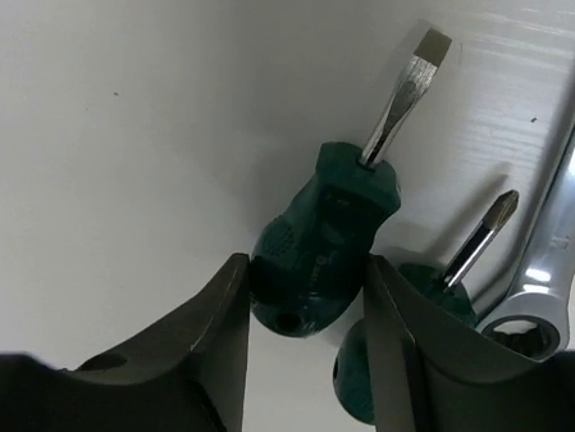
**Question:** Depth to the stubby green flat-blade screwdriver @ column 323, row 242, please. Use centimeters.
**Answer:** The depth is 13.2 centimeters.

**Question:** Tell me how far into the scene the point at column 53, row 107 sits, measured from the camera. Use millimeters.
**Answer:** Close to 153 millimeters.

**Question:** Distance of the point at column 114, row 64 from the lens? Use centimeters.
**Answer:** It's about 13.9 centimeters away.

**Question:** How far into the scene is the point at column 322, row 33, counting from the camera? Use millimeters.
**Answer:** 121 millimeters.

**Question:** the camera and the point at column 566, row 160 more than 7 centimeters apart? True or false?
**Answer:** True.

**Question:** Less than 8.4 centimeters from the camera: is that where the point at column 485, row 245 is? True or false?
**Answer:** False.

